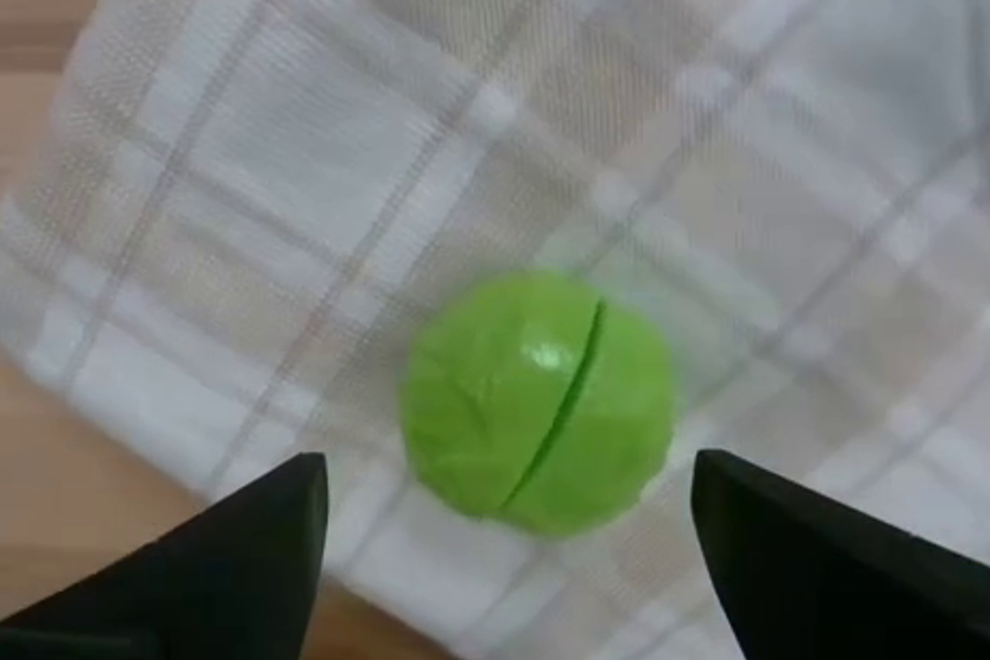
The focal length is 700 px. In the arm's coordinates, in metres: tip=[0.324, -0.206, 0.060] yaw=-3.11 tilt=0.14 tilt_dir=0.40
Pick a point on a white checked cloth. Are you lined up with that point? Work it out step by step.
White checked cloth: pixel (868, 213)
Going straight down, the gripper lands at: (522, 452)
Gap right in the picture ≈ 0.062 m
Gap up in the picture ≈ 0.034 m
Picture right, in the arm's axes = (cos(yaw), sin(yaw)) = (cos(-3.11), sin(-3.11)) = (-1.000, -0.032)
Picture up, in the arm's axes = (-sin(yaw), cos(yaw)) = (0.032, -1.000)
Move = gap right × picture right + gap up × picture up = 0.062 × (-1.000, -0.032) + 0.034 × (0.032, -1.000) = (-0.061, -0.036) m
New position = tip + move = (0.324, -0.206) + (-0.061, -0.036) = (0.263, -0.242) m
Length of the move = √((-0.061)² + (-0.036)²) = 0.071 m
Lined up (within 0.02 m)? 0.071 ≥ 0.02, so no
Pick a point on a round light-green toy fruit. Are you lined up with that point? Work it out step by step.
Round light-green toy fruit: pixel (541, 399)
Going straight down, the gripper lands at: (522, 452)
Gap right in the picture ≈ 0.002 m
Gap up in the picture ≈ 0.009 m
Picture right, in the arm's axes = (cos(yaw), sin(yaw)) = (cos(-3.11), sin(-3.11)) = (-1.000, -0.032)
Picture up, in the arm's axes = (-sin(yaw), cos(yaw)) = (0.032, -1.000)
Move = gap right × picture right + gap up × picture up = 0.002 × (-1.000, -0.032) + 0.009 × (0.032, -1.000) = (-0.002, -0.009) m
New position = tip + move = (0.324, -0.206) + (-0.002, -0.009) = (0.322, -0.215) m
Length of the move = √((-0.002)² + (-0.009)²) = 0.009 m
Lined up (within 0.02 m)? 0.009 < 0.02, so yes
